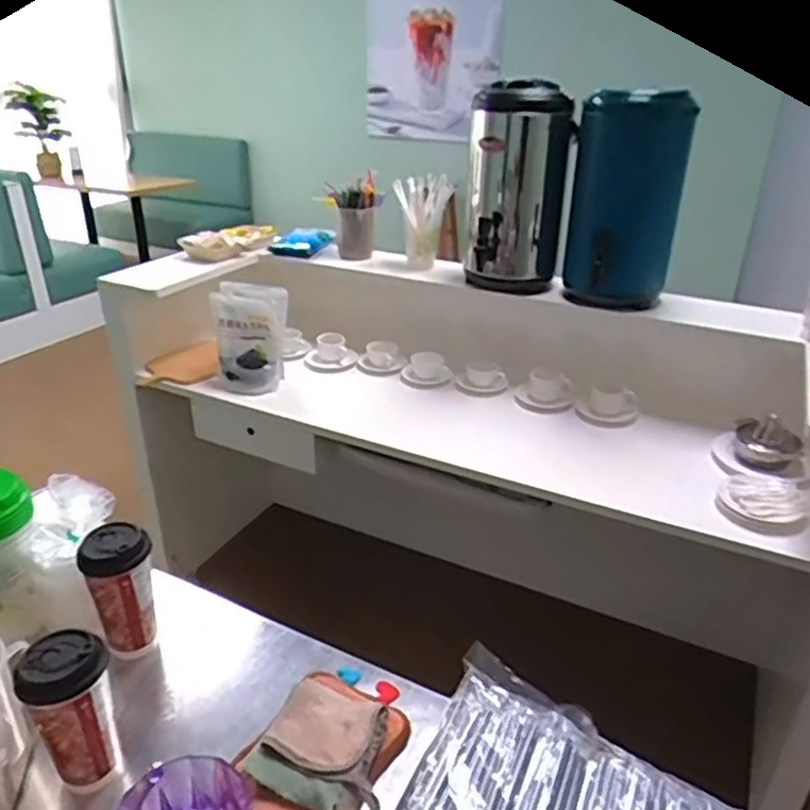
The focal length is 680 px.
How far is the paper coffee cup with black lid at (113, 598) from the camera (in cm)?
89.8
